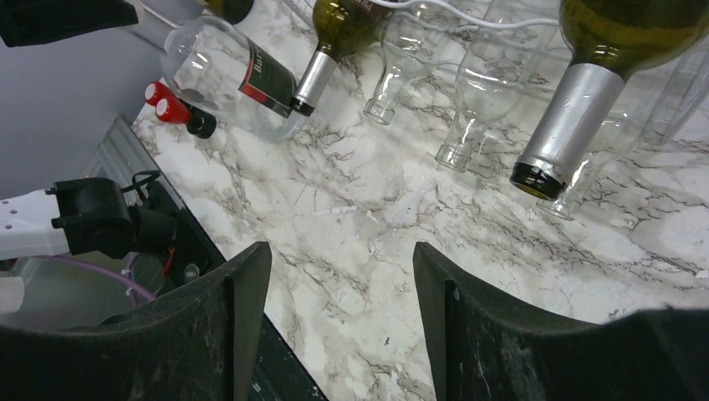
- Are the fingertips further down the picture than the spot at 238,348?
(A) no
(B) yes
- (A) no
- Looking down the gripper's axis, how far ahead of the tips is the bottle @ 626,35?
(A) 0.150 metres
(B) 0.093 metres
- (B) 0.093 metres
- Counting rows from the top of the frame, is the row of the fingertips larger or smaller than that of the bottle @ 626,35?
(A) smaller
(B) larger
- (B) larger
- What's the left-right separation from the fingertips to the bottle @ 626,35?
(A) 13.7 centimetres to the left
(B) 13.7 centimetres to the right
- (B) 13.7 centimetres to the right
